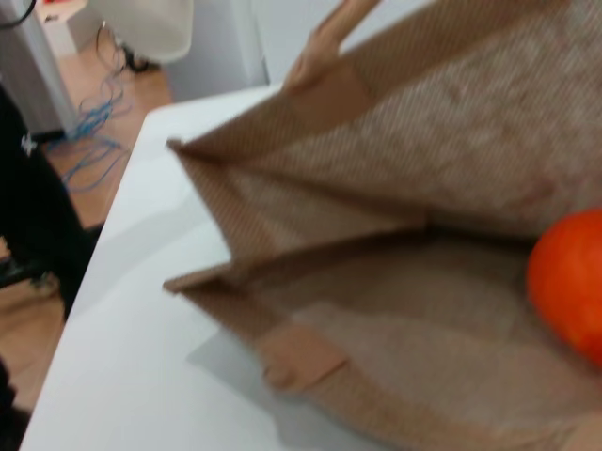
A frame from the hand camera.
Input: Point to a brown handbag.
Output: <451, 178>
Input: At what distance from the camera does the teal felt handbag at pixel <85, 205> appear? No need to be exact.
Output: Not in the image
